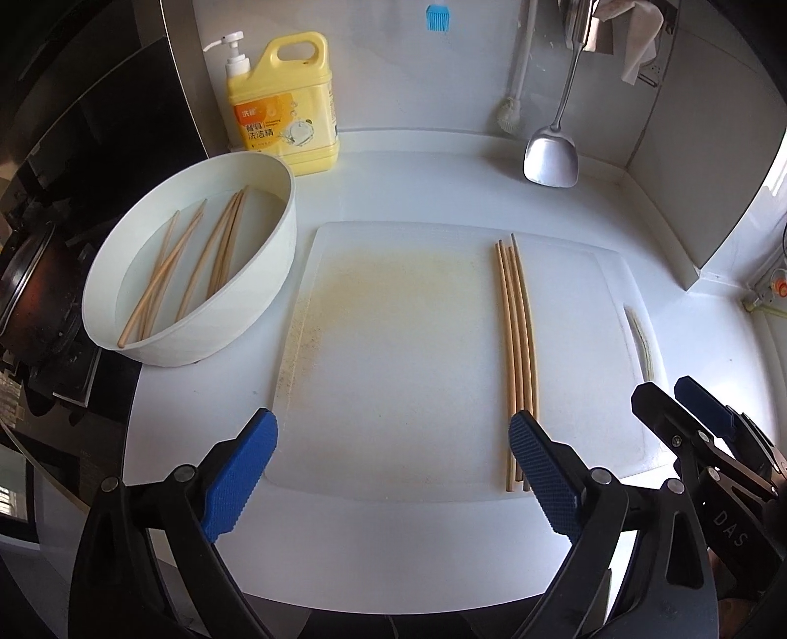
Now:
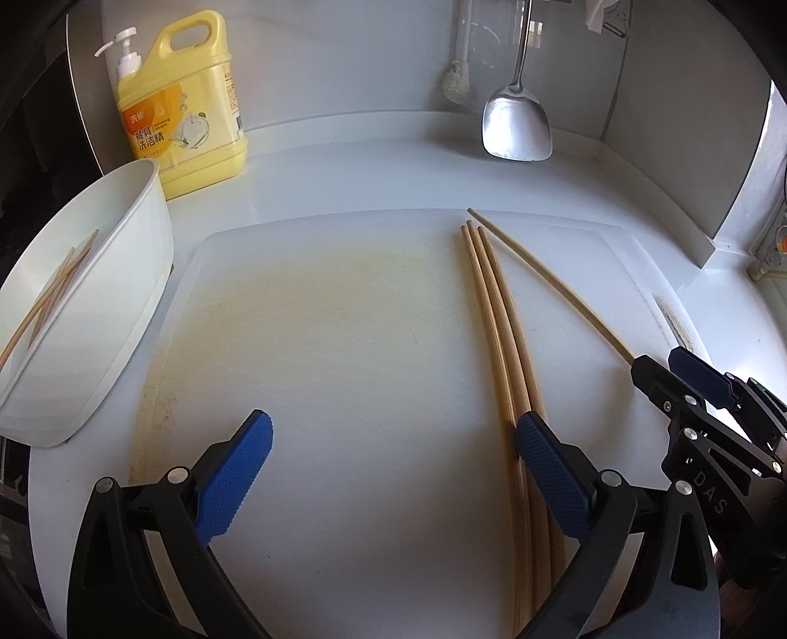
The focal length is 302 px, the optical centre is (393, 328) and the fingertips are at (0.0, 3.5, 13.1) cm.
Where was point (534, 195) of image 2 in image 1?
[555, 220]
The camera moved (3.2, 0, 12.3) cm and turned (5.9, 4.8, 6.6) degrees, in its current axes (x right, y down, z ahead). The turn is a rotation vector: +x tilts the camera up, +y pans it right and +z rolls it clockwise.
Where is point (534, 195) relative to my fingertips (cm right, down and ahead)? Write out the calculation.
Same point in image 1: (555, 220)
Lens distortion: too large to triangulate
Estimated depth ≈ 25.8 cm
Right of the camera ≈ 14.1 cm
Down from the camera ≈ -13.3 cm
From the fingertips = (right, down, depth) − fingertips = (14.1, -13.3, 25.8) − (0.0, 3.5, 13.1) = (14.1, -16.8, 12.7) cm
Would closing now pinch that exact spot? no
